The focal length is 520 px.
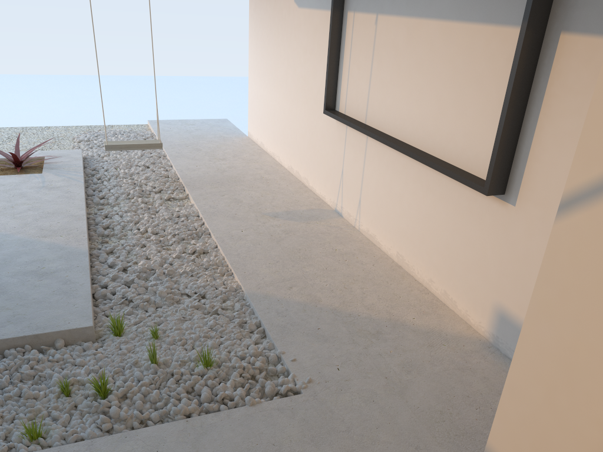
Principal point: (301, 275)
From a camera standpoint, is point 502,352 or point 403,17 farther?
point 403,17

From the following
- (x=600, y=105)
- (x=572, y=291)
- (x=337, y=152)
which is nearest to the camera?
(x=600, y=105)

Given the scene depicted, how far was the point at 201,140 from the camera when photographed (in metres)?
6.12

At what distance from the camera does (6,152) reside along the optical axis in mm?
5024

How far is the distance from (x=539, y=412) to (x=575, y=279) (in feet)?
1.24

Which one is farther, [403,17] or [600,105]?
[403,17]

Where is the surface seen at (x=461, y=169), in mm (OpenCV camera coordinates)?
(840, -555, 2722)

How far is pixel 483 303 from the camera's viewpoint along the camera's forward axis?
2.73m

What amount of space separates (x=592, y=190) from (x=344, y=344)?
1650mm

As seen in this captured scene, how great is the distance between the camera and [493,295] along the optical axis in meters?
2.65

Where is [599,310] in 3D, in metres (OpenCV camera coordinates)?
(0.65, 0.08, 1.13)

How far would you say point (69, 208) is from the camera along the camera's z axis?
386cm

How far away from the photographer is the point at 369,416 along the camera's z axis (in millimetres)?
2173

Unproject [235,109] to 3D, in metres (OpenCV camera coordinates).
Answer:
(-1.45, -3.66, 11.52)

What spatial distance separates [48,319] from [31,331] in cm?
12

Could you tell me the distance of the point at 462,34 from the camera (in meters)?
2.59

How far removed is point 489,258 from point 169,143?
14.2 ft

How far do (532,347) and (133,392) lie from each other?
1600mm

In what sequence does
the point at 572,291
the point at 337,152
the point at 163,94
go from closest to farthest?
the point at 572,291
the point at 337,152
the point at 163,94

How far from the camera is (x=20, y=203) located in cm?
389

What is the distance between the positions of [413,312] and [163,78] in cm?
1424

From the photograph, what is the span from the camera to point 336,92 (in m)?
3.96

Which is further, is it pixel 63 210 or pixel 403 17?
pixel 63 210
